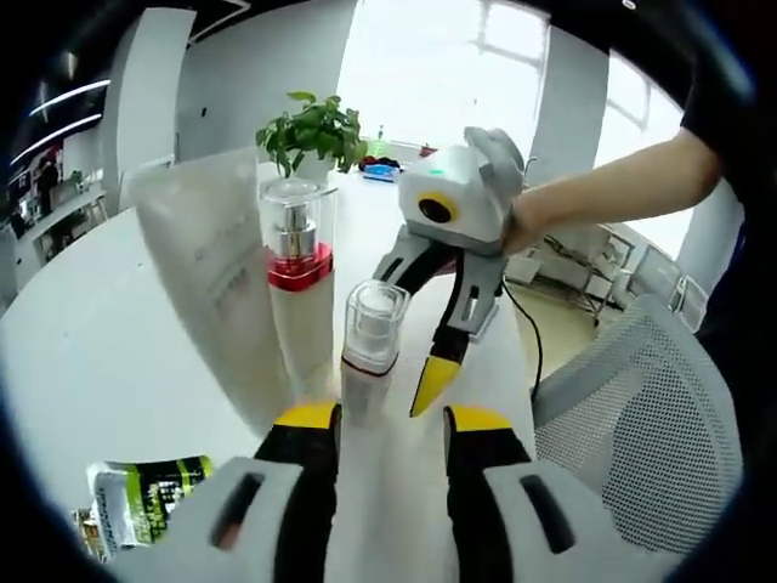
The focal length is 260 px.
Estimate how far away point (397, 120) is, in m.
1.928
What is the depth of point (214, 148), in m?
2.107
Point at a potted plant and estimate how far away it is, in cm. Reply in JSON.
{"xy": [317, 139], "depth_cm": 65.8}
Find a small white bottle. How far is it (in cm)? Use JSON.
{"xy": [376, 309], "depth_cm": 12.3}
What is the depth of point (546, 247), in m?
1.903
